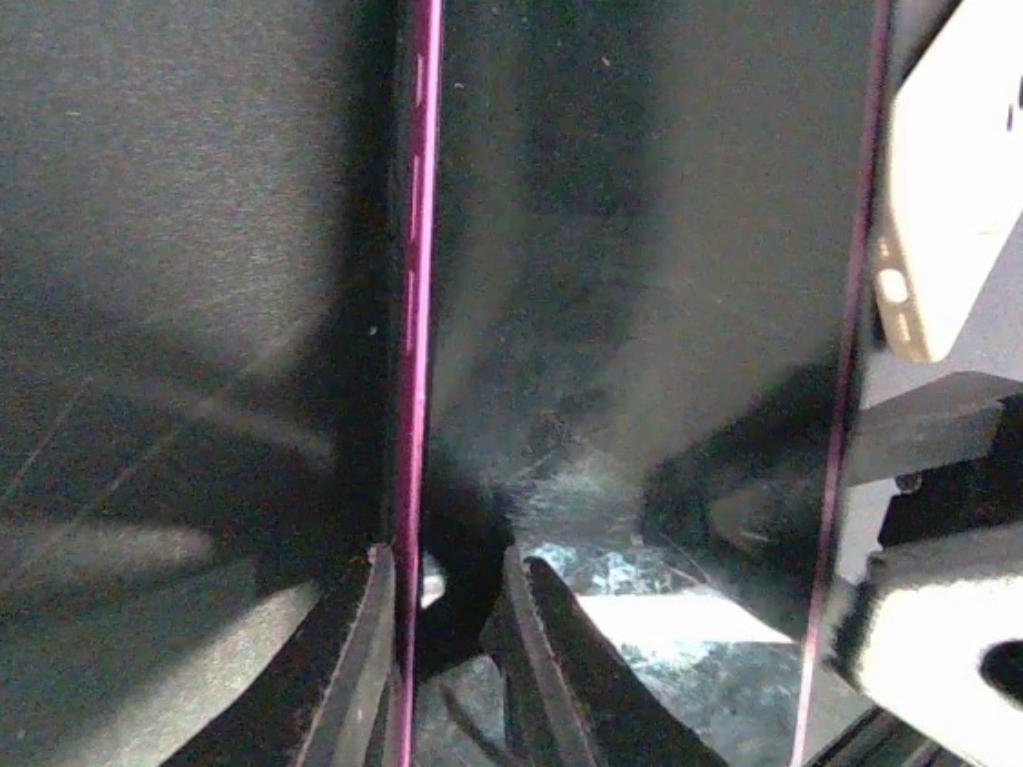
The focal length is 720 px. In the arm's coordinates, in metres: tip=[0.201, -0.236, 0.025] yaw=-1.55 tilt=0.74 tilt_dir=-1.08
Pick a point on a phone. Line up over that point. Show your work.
Phone: pixel (953, 208)
Spot straight below the gripper: (443, 593)
Error right in the picture: about 0.200 m
Error up in the picture: about 0.060 m
Picture right, in the arm's axes = (cos(yaw), sin(yaw)) = (cos(-1.55), sin(-1.55)) = (0.021, -1.000)
Picture up, in the arm's axes = (-sin(yaw), cos(yaw)) = (1.000, 0.021)
Move = error right * picture right + error up * picture up = 0.200 * (0.021, -1.000) + 0.060 * (1.000, 0.021) = (0.064, -0.199) m
New position = tip + move = (0.201, -0.236) + (0.064, -0.199) = (0.265, -0.435) m
Length of the move = sqrt(0.064^2 + (-0.199)^2) = 0.209 m
Lined up to begin with (within 0.02 m)? 0.209 >= 0.02, so no
